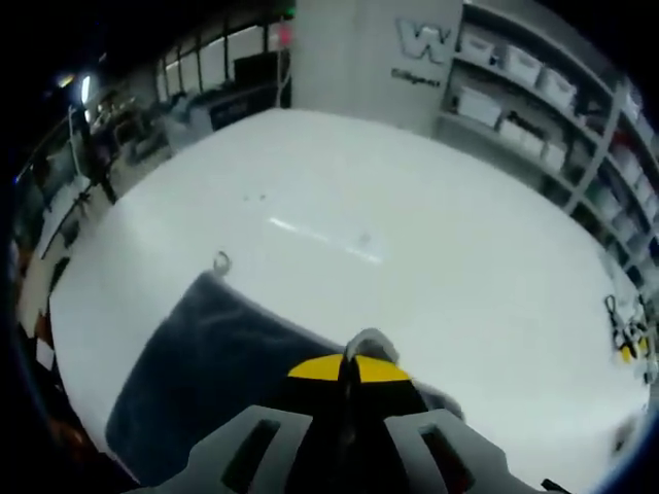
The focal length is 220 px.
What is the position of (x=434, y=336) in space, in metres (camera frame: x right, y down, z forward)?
(0.109, 0.095, 0.232)

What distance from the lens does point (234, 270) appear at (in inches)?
10.57

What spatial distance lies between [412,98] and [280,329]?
2473mm

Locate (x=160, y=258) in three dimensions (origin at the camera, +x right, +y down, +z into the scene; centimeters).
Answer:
(-29.9, 0.3, 26.7)

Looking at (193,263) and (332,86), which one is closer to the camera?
(193,263)

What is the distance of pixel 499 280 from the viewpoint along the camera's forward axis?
0.29 meters

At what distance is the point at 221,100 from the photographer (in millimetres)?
1430

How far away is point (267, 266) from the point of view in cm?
27.8

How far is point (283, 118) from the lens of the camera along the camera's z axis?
68.9 cm

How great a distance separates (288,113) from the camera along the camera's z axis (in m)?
0.74

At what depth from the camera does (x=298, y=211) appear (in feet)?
1.15

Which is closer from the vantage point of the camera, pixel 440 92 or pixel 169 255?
pixel 169 255

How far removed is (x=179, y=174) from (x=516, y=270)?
0.80 m

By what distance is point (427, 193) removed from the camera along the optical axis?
0.41m

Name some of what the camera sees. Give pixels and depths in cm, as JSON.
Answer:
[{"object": "white bench", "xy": [340, 207], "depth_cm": 36.1}]

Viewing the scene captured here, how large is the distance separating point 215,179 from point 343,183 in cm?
28.6

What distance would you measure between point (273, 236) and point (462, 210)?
1.196 ft

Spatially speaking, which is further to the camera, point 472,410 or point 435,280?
point 435,280
